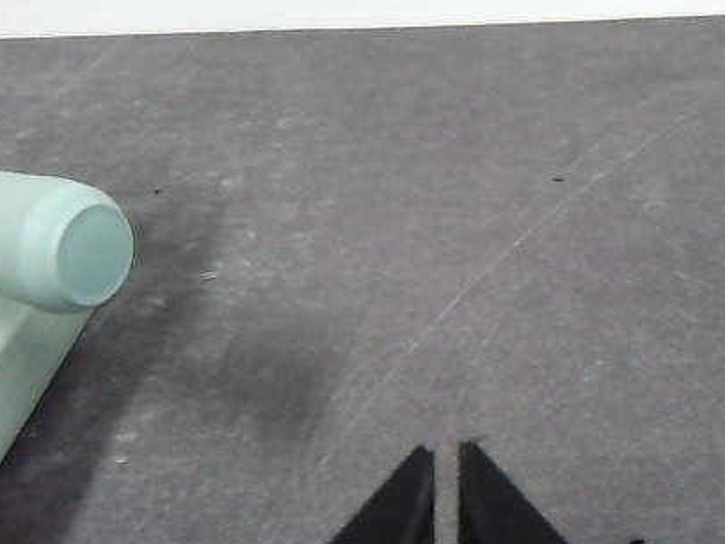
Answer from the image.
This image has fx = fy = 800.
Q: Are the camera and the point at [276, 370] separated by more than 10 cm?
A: yes
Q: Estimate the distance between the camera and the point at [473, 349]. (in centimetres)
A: 32.5 cm
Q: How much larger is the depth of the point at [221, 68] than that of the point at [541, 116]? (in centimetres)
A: 11.2 cm
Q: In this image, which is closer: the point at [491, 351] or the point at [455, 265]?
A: the point at [491, 351]
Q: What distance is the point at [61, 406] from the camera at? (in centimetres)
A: 31.7 cm
